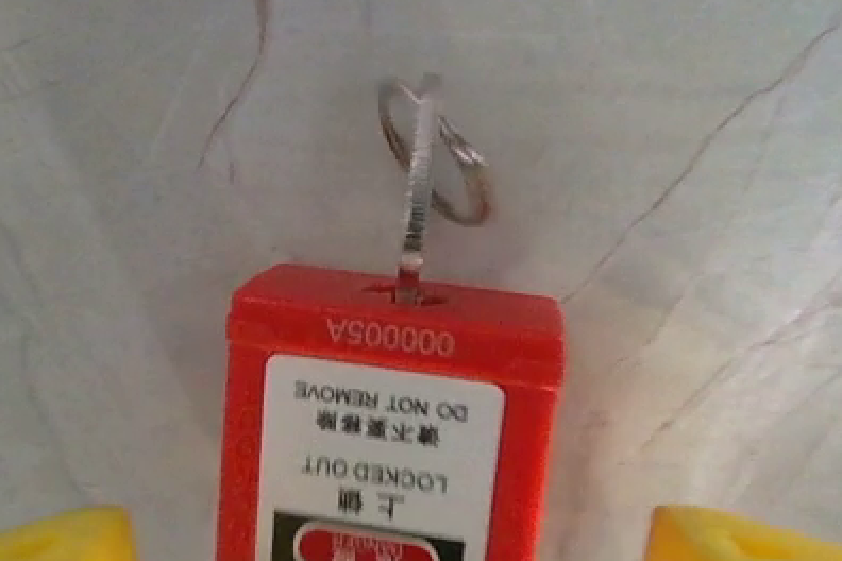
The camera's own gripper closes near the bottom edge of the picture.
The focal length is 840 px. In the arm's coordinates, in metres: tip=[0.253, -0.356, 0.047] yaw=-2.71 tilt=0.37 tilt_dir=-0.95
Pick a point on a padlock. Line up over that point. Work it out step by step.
Padlock: pixel (392, 404)
Where the gripper would land: (393, 537)
Gap right in the picture ≈ 0.000 m
Gap up in the picture ≈ 0.015 m
Picture right, in the arm's axes = (cos(yaw), sin(yaw)) = (cos(-2.71), sin(-2.71)) = (-0.908, -0.418)
Picture up, in the arm's axes = (-sin(yaw), cos(yaw)) = (0.418, -0.908)
Move = gap right × picture right + gap up × picture up = 0.000 × (-0.908, -0.418) + 0.015 × (0.418, -0.908) = (0.006, -0.014) m
New position = tip + move = (0.253, -0.356) + (0.006, -0.014) = (0.259, -0.370) m
Distance to move = √(0.006² + (-0.014)²) = 0.015 m
Lined up before the move (within 0.02 m)? 0.015 < 0.02, so yes
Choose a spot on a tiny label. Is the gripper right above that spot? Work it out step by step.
Tiny label: pixel (379, 464)
Where the gripper would land: (393, 537)
Gap right in the picture ≈ -0.002 m
Gap up in the picture ≈ 0.008 m
Picture right, in the arm's axes = (cos(yaw), sin(yaw)) = (cos(-2.71), sin(-2.71)) = (-0.908, -0.418)
Picture up, in the arm's axes = (-sin(yaw), cos(yaw)) = (0.418, -0.908)
Move = gap right × picture right + gap up × picture up = -0.002 × (-0.908, -0.418) + 0.008 × (0.418, -0.908) = (0.005, -0.006) m
New position = tip + move = (0.253, -0.356) + (0.005, -0.006) = (0.258, -0.362) m
Distance to move = √(0.005² + (-0.006)²) = 0.008 m
Lined up (within 0.02 m)? 0.008 < 0.02, so yes
